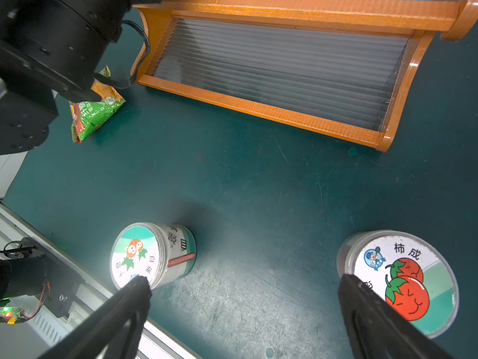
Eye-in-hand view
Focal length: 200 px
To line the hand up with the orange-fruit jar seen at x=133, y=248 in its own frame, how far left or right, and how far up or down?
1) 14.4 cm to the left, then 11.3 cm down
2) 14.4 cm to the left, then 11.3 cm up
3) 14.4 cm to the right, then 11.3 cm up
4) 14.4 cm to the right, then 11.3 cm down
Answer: 1)
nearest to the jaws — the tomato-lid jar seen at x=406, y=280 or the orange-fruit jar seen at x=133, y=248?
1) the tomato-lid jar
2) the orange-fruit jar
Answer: 1)
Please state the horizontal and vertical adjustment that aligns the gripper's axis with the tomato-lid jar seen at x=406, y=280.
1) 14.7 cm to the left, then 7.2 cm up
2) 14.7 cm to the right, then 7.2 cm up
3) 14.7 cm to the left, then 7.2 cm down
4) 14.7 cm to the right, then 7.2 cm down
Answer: 4)
